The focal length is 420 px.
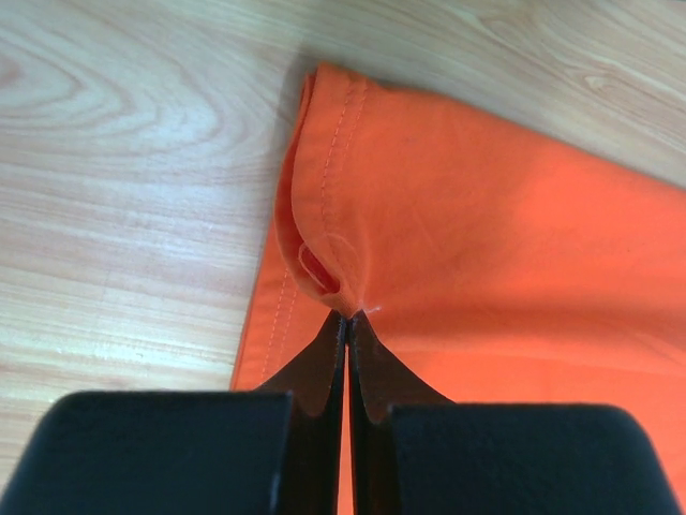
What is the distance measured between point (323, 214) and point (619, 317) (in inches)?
6.95

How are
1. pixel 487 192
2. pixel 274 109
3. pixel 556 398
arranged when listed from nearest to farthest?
pixel 274 109, pixel 487 192, pixel 556 398

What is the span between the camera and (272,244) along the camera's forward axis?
17.9cm

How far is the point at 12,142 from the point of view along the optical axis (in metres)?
0.15

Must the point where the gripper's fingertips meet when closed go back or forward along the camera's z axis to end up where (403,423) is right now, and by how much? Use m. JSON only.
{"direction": "back", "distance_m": 0.117}

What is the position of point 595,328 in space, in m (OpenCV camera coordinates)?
(0.134, 0.037, 0.226)

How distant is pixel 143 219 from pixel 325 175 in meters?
0.07

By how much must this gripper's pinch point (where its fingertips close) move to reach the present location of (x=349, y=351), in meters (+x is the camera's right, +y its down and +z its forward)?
(0.001, 0.002, -0.046)

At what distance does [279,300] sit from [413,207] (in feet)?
0.24

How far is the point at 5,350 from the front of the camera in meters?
0.18

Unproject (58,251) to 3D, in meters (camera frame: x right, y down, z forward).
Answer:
(-0.117, -0.004, 0.165)

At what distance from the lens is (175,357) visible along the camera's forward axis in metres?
0.19

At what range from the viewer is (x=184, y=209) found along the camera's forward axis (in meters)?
0.17

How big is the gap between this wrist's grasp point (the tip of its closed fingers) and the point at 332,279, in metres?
0.02

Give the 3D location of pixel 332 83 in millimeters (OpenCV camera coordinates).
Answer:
(-7, -66, 156)

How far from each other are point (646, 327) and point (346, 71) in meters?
0.21

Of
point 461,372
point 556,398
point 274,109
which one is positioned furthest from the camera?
point 556,398

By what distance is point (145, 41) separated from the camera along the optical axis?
5.70 inches

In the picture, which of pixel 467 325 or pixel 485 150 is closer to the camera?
pixel 485 150

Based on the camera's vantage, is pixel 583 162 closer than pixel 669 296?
Yes

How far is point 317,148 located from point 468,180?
0.07m

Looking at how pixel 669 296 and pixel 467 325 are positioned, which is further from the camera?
pixel 669 296

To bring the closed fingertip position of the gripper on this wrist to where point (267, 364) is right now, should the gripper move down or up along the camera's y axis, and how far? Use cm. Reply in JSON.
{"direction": "down", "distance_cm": 2.9}

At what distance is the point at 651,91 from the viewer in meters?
0.19

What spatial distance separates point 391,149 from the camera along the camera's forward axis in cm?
17.1

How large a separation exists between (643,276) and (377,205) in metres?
0.15

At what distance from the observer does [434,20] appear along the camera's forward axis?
6.28 inches
